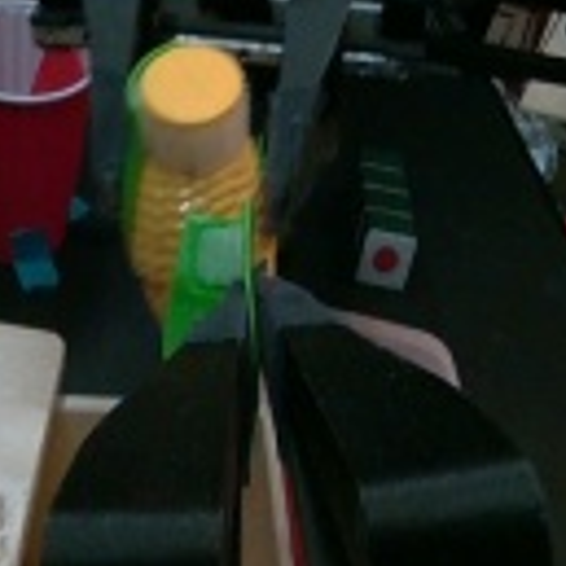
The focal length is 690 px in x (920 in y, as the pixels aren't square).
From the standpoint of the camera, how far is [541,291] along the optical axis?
19.68 inches

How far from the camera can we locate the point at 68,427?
249 mm

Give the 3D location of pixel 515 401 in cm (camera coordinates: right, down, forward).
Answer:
(14.0, 5.3, 42.9)

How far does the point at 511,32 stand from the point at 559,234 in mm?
334

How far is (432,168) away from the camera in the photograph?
564 mm

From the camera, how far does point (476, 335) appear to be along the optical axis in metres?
0.456

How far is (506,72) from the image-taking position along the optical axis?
27.02 inches

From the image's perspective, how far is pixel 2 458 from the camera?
0.217 meters

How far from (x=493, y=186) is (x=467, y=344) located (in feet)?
0.517

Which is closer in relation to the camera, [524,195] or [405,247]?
[405,247]

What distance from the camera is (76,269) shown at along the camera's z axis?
407mm

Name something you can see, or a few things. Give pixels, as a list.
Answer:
- husk (204, 296)

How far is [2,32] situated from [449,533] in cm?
38.4

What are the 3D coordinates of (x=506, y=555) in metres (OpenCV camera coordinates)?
(0.023, 0.021, 0.075)

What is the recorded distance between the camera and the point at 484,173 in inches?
22.73
